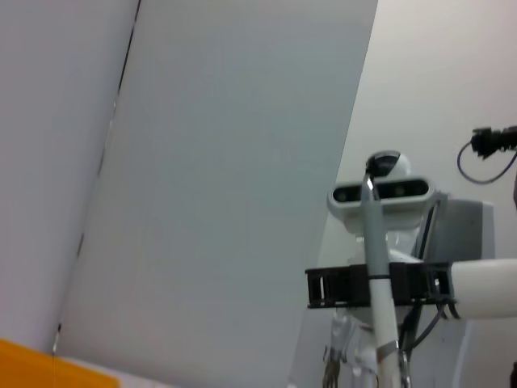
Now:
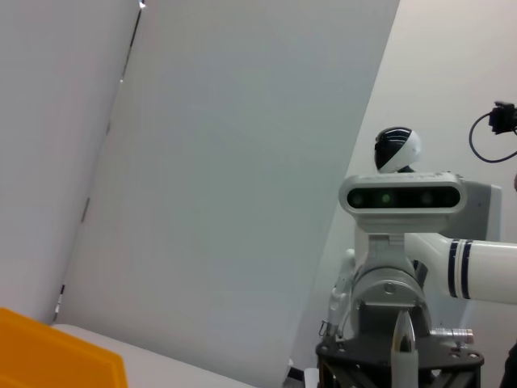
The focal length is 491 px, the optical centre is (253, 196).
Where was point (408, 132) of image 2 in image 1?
[396, 157]
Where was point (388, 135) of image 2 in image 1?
[378, 160]
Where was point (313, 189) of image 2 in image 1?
[301, 211]
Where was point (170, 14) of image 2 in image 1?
[156, 52]
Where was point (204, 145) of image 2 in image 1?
[194, 174]
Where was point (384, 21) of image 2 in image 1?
[359, 49]
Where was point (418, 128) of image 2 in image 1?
[408, 154]
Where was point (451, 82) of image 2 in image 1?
[436, 105]
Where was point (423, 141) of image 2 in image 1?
[413, 165]
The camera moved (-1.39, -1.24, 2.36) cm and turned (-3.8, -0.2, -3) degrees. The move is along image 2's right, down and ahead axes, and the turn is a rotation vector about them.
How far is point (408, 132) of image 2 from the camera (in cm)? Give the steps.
Same point in image 1: (396, 157)
Lens distortion: small
Without the rotation = (396, 157) rotated by (3.8, 0.2, 3) degrees = (402, 132)
Disparity in x = 402 - 408 = -6 px, too small to triangulate
Depth by eye: about 200.2 cm
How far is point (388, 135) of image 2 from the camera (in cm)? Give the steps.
Same point in image 1: (378, 160)
Lens distortion: small
Without the rotation = (378, 160) rotated by (3.8, 0.2, 3) degrees = (383, 134)
Disparity in x = 383 - 388 = -5 px, too small to triangulate
Depth by eye: about 202.5 cm
